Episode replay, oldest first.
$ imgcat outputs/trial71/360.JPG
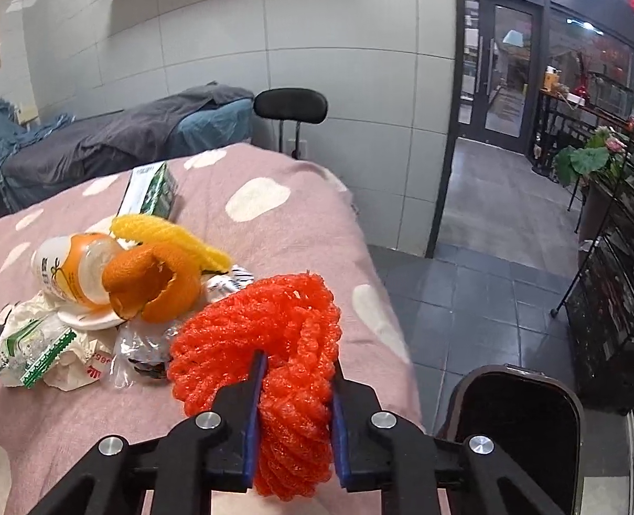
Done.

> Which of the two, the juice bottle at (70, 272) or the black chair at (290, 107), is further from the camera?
the black chair
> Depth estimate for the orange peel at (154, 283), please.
0.174 metres
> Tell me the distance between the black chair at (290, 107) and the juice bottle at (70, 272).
1.094 metres
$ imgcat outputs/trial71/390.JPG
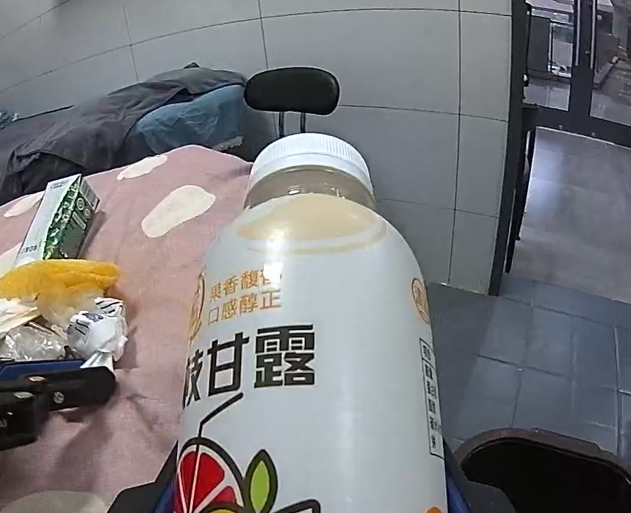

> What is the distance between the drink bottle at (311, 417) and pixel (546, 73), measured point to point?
4.508 metres
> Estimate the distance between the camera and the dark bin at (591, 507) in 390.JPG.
0.342 metres
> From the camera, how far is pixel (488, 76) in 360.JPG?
3.213 metres
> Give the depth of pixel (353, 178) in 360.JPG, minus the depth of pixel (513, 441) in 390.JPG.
1.002 metres
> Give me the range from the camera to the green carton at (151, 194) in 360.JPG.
0.307 metres
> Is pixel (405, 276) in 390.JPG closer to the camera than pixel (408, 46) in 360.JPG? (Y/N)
Y
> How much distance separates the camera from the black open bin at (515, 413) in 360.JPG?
0.388 metres
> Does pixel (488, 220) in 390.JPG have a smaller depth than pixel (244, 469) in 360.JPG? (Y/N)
N
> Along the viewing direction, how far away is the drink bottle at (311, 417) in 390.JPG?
0.074 metres
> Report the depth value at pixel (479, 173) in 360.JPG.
2.790 metres
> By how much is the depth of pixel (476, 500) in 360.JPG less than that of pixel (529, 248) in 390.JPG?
1.894 metres
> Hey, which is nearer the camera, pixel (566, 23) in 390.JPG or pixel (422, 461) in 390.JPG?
pixel (422, 461) in 390.JPG
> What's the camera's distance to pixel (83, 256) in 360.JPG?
0.190 metres
